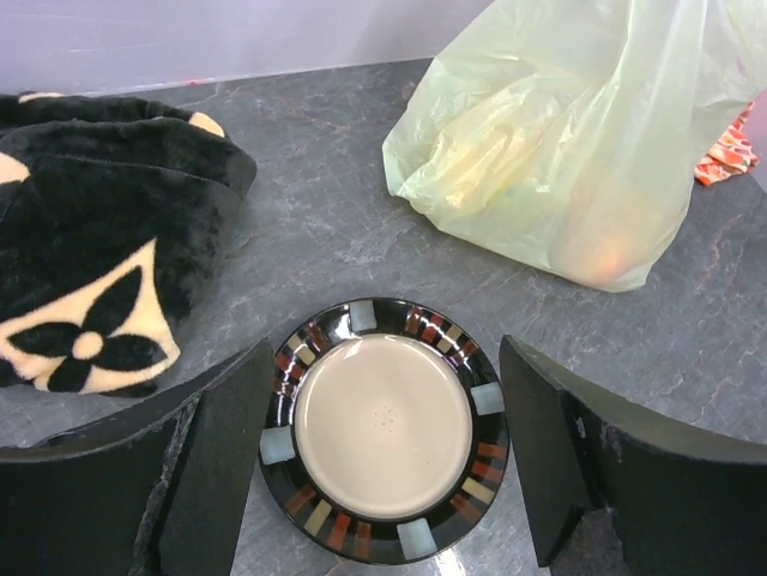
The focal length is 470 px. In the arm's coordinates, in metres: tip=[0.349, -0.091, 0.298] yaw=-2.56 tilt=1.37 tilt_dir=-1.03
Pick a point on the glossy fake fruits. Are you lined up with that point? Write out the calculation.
Glossy fake fruits: at (605, 255)
Where the gripper would land, going straight down: (320, 465)
Offset right in the picture ≈ 0.275 m
Offset up in the picture ≈ 0.205 m
Picture right, in the arm's axes = (cos(yaw), sin(yaw)) = (cos(-2.56), sin(-2.56)) = (-0.836, -0.549)
Picture up, in the arm's axes = (-sin(yaw), cos(yaw)) = (0.549, -0.836)
Move = offset right × picture right + offset up × picture up = 0.275 × (-0.836, -0.549) + 0.205 × (0.549, -0.836) = (-0.117, -0.322) m
New position = tip + move = (0.349, -0.091) + (-0.117, -0.322) = (0.232, -0.413) m
Distance to move = √((-0.117)² + (-0.322)²) = 0.343 m
Lined up (within 0.02 m)? 0.343 ≥ 0.02, so no
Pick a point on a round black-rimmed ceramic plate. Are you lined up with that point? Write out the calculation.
Round black-rimmed ceramic plate: at (358, 318)
Where the gripper would land, going straight down: (320, 465)
Offset right in the picture ≈ 0.027 m
Offset up in the picture ≈ 0.130 m
Picture right, in the arm's axes = (cos(yaw), sin(yaw)) = (cos(-2.56), sin(-2.56)) = (-0.836, -0.549)
Picture up, in the arm's axes = (-sin(yaw), cos(yaw)) = (0.549, -0.836)
Move = offset right × picture right + offset up × picture up = 0.027 × (-0.836, -0.549) + 0.130 × (0.549, -0.836) = (0.049, -0.124) m
New position = tip + move = (0.349, -0.091) + (0.049, -0.124) = (0.398, -0.215) m
Distance to move = √(0.049² + (-0.124)²) = 0.133 m
Lined up (within 0.02 m)? 0.133 ≥ 0.02, so no
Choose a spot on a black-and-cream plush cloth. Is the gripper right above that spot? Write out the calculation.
Black-and-cream plush cloth: at (108, 216)
Where the gripper would land, going straight down: (320, 465)
Offset right in the picture ≈ -0.180 m
Offset up in the picture ≈ 0.165 m
Picture right, in the arm's axes = (cos(yaw), sin(yaw)) = (cos(-2.56), sin(-2.56)) = (-0.836, -0.549)
Picture up, in the arm's axes = (-sin(yaw), cos(yaw)) = (0.549, -0.836)
Move = offset right × picture right + offset up × picture up = -0.180 × (-0.836, -0.549) + 0.165 × (0.549, -0.836) = (0.241, -0.039) m
New position = tip + move = (0.349, -0.091) + (0.241, -0.039) = (0.590, -0.130) m
Distance to move = √(0.241² + (-0.039)²) = 0.244 m
Lined up (within 0.02 m)? 0.244 ≥ 0.02, so no
